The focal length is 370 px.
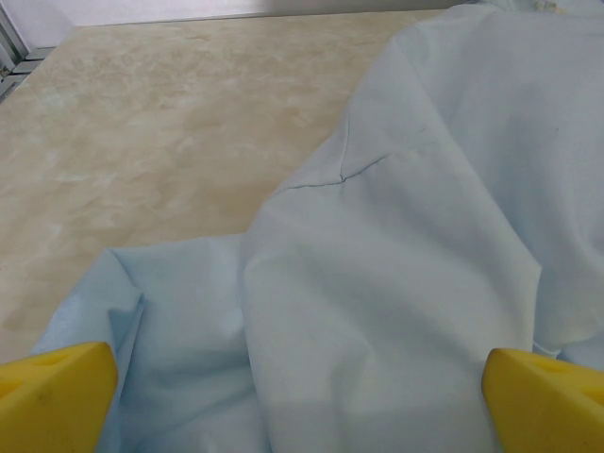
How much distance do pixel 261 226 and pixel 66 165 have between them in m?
0.178

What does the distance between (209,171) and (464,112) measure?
0.150m

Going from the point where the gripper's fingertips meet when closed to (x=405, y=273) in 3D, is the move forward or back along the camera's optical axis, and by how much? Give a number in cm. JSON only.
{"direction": "forward", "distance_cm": 2.8}

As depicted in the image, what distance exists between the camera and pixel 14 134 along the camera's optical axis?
0.275m

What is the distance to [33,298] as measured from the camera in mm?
181

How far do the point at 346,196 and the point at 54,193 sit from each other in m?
0.189

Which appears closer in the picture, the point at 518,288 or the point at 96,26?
the point at 518,288

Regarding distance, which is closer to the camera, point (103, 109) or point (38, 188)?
point (38, 188)

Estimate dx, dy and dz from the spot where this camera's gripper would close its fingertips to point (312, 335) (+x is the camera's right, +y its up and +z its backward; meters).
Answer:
(0.005, 0.001, -0.022)

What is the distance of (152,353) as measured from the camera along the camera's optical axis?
0.441 ft

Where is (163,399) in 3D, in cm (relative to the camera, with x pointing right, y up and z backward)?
(-4.7, -6.0, -13.0)

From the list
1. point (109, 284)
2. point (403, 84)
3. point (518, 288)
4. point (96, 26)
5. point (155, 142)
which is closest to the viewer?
point (518, 288)

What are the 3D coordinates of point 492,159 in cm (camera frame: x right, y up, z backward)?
(7.6, 2.7, -14.2)

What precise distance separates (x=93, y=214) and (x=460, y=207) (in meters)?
0.197

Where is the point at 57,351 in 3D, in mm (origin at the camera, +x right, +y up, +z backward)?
(-56, -28, -86)

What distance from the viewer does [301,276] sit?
0.421 ft

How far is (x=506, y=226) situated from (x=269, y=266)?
0.078m

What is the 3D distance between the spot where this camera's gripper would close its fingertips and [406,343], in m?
0.037

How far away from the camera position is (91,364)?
0.085 metres

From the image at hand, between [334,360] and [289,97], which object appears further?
[289,97]

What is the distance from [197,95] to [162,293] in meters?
0.200

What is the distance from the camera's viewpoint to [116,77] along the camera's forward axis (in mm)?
323

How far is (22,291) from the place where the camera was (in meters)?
0.185

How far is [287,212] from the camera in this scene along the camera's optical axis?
15.1 cm

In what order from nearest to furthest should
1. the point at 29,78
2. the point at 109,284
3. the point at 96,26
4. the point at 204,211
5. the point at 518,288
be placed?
the point at 518,288, the point at 109,284, the point at 204,211, the point at 29,78, the point at 96,26

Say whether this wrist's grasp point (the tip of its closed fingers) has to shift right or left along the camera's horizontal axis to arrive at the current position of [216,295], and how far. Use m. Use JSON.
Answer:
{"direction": "left", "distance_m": 0.032}

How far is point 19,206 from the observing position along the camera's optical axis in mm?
225
